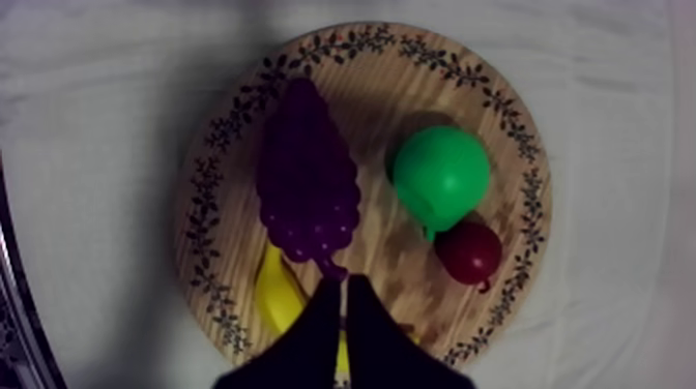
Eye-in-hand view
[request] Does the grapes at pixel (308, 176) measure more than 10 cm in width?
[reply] no
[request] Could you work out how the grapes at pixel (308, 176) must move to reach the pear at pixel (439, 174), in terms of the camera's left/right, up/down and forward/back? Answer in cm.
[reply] 7.8 cm to the right, then 0.2 cm up, then 1.4 cm forward
